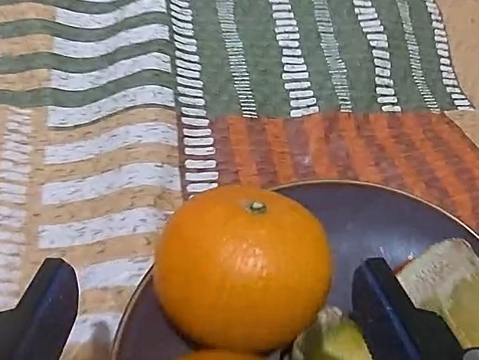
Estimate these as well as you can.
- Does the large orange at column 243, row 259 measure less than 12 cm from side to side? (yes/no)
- yes
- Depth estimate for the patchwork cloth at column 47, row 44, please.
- It's about 26.5 cm away.
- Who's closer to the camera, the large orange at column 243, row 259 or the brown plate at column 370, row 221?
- That would be the large orange.
